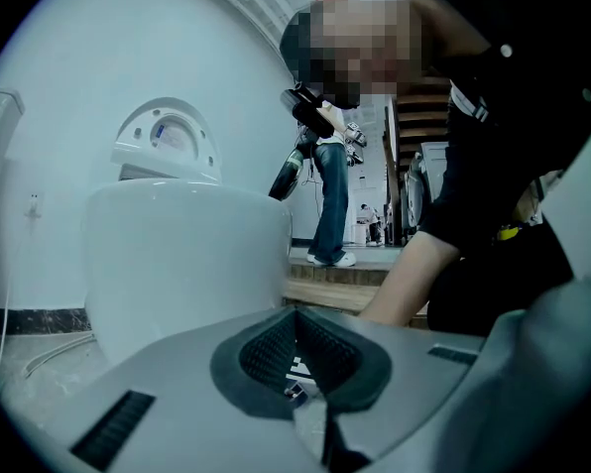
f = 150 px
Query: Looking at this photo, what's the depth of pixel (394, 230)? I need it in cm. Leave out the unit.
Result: 257.3
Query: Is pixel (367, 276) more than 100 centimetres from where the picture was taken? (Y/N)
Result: N
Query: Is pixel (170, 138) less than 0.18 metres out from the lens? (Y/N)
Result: N
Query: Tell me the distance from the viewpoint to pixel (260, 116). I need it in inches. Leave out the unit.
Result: 41.1
